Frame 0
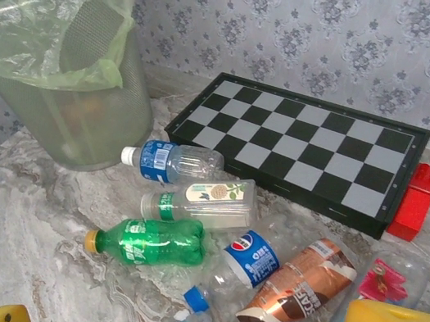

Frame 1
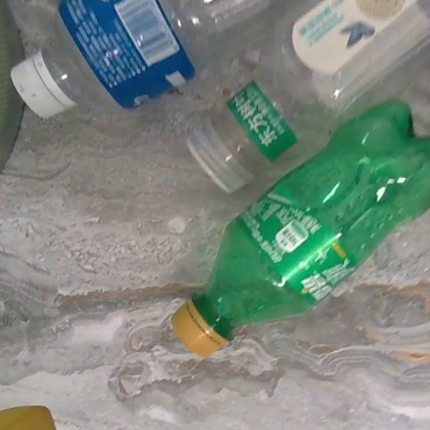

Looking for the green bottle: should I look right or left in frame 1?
Right.
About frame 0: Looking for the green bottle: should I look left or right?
Left.
